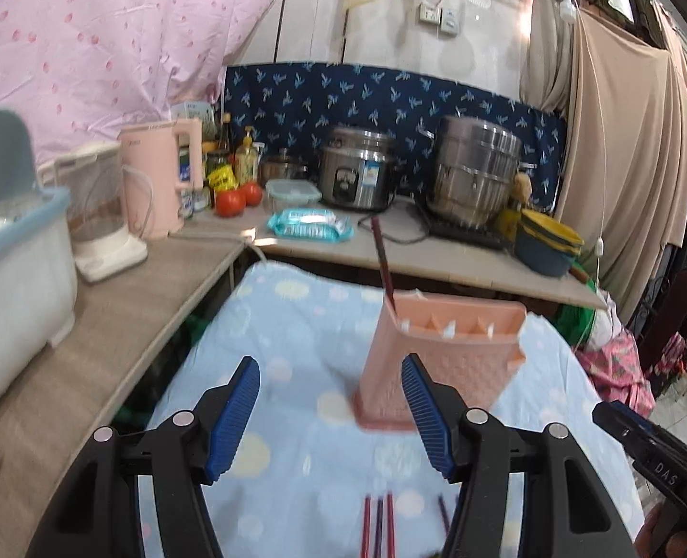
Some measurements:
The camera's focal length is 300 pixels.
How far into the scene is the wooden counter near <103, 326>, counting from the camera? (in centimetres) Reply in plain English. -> Along the camera's viewing axis, the wooden counter near <103, 326> is 29 cm out.
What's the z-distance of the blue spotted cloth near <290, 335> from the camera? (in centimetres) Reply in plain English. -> The blue spotted cloth near <290, 335> sits 41 cm from the camera.
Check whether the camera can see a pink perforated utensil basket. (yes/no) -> Yes.
